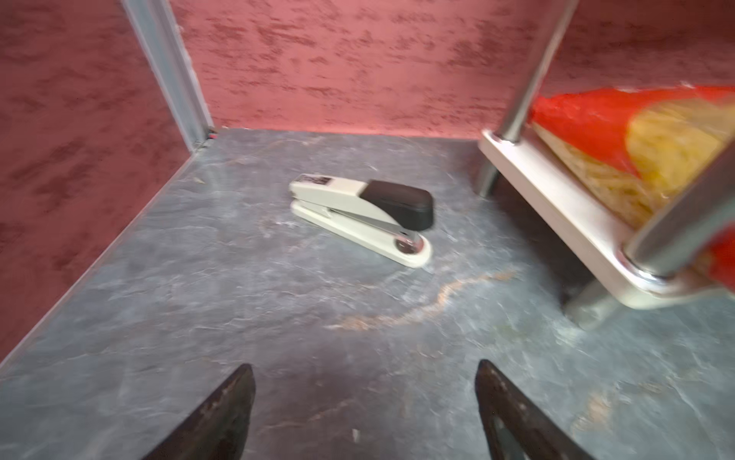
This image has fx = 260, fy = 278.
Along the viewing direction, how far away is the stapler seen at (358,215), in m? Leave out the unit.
0.238
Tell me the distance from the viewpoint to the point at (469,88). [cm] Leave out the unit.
39.5
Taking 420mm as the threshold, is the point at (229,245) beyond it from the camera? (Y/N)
N
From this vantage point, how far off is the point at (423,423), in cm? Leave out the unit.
15.7
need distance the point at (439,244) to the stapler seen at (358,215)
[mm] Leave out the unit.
87
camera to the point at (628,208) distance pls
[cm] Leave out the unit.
18.0
